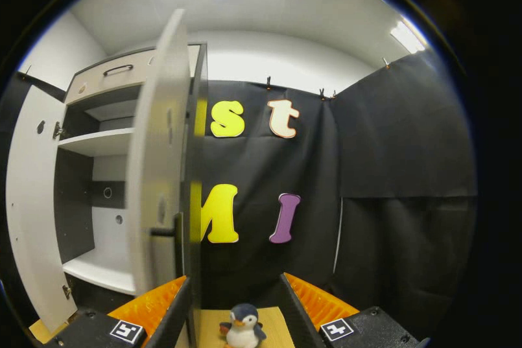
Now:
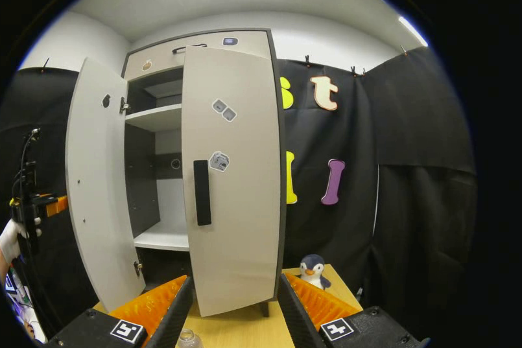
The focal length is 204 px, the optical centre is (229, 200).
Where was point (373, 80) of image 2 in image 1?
[343, 102]
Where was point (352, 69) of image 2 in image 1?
[320, 91]
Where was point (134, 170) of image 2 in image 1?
[65, 196]
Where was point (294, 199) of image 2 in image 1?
[234, 238]
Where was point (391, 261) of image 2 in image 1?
[353, 299]
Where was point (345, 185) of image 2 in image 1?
[300, 221]
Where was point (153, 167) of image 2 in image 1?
[87, 193]
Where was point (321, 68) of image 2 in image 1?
[283, 91]
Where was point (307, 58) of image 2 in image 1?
[268, 80]
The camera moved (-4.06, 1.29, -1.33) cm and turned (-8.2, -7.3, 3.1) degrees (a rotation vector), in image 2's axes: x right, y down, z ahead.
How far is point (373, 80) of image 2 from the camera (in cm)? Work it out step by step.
In image 1: (343, 102)
Lens distortion: too large to triangulate
Estimated depth ~ 20.8 cm
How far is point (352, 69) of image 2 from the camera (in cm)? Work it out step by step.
In image 1: (320, 91)
Lens distortion: too large to triangulate
Estimated depth ~ 22.6 cm
